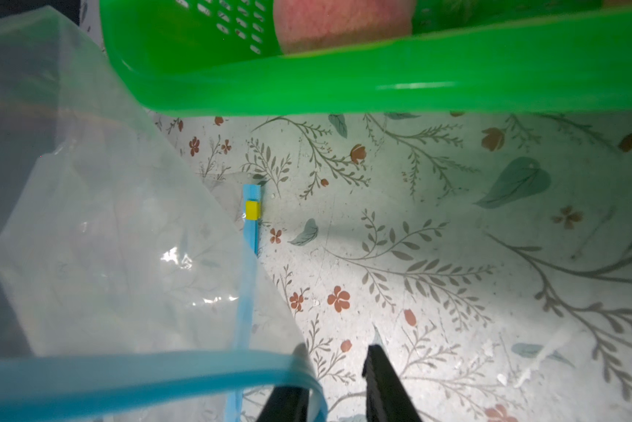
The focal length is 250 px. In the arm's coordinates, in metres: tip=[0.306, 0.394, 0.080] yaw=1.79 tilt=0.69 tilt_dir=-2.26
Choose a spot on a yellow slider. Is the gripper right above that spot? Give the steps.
Yellow slider: pixel (252, 210)
Going straight down, the gripper lands at: (390, 311)
Gap right in the picture ≈ -0.110 m
Gap up in the picture ≈ 0.061 m
Picture right, in the arm's axes = (cos(yaw), sin(yaw)) = (cos(1.79), sin(1.79)) = (-0.217, 0.976)
Picture up, in the arm's axes = (-sin(yaw), cos(yaw)) = (-0.976, -0.217)
Move = gap right * picture right + gap up * picture up = -0.110 * (-0.217, 0.976) + 0.061 * (-0.976, -0.217) = (-0.036, -0.121) m
Target = tip + move = (0.306, 0.394) + (-0.036, -0.121) = (0.270, 0.273) m
Length of the move = sqrt((-0.036)^2 + (-0.121)^2) = 0.126 m
Lined up (within 0.02 m)? 0.126 >= 0.02, so no
